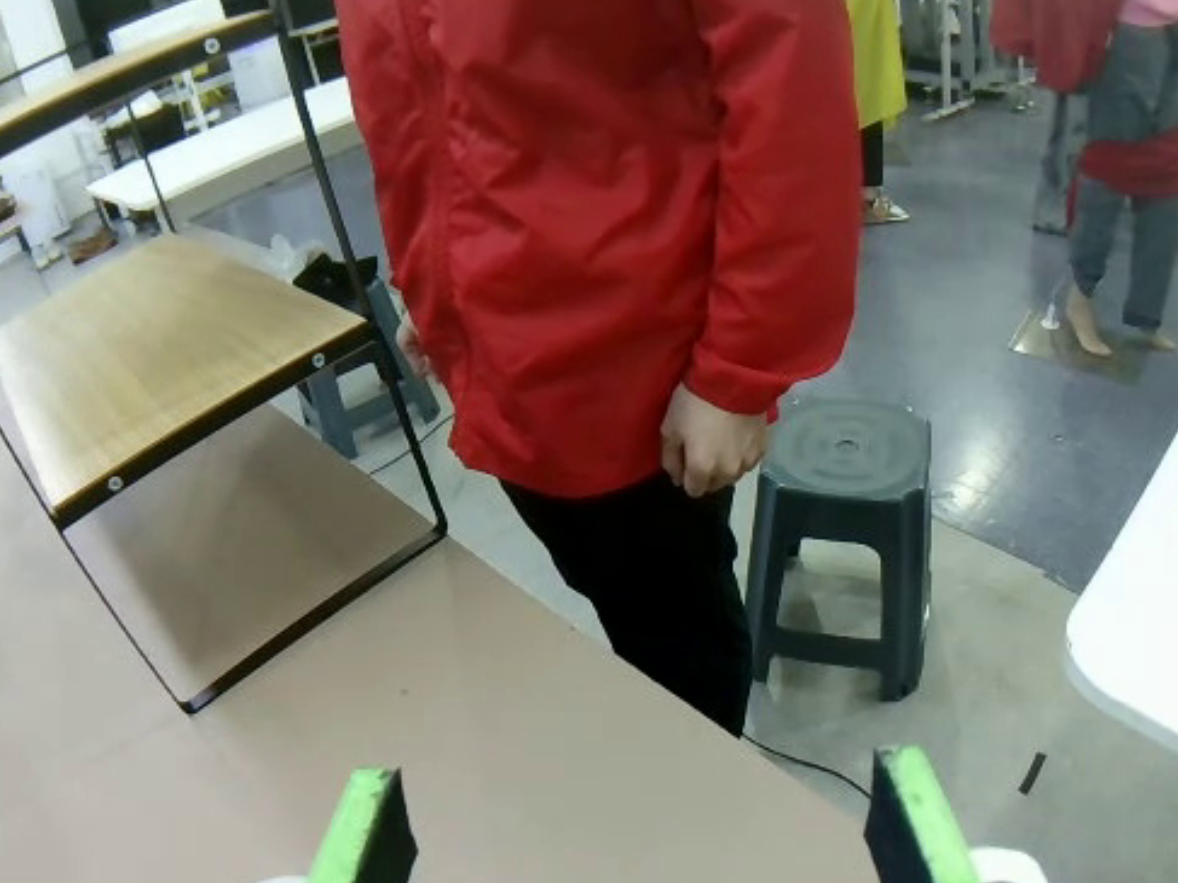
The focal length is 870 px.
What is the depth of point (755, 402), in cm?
60.5
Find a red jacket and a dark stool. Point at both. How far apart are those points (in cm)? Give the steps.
Red jacket: at (605, 114), depth: about 54.0 cm
Dark stool: at (847, 470), depth: about 127.9 cm
Offset across the image: about 41.4 cm
Depth offset = 127.9 - 54.0 = 73.9 cm
Total distance = sqrt(offset across the image^2 + depth offset^2) = sqrt(41.4^2 + 73.9^2) = 84.7 cm
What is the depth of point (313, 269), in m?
2.09
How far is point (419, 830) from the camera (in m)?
0.41
